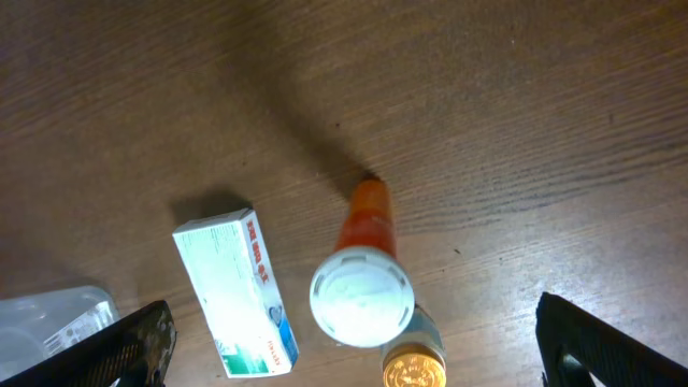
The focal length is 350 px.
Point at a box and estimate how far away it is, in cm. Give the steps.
Location: (220, 245)
Endpoints: (202, 308), (276, 285)
Size in the image = sqrt((276 - 202)^2 + (308 - 285)^2) = 77 px
Physical size ≈ 5.4 cm
Distance from the camera = focal length * physical size / size in the image = 350 * 5.4 / 77 = 24.5 cm
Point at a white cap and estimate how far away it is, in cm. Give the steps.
Location: (361, 290)
Endpoints: (325, 261), (398, 334)
Size in the image = sqrt((398 - 325)^2 + (334 - 261)^2) = 103 px
Physical size ≈ 3.4 cm
Distance from the camera = focal length * physical size / size in the image = 350 * 3.4 / 103 = 11.6 cm
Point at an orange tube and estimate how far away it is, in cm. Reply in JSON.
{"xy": [369, 225], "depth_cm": 14.6}
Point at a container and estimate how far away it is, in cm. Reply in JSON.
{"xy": [414, 354], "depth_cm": 21.3}
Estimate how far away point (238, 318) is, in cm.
24.5
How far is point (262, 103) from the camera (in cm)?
24.0
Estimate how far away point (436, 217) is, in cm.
24.4
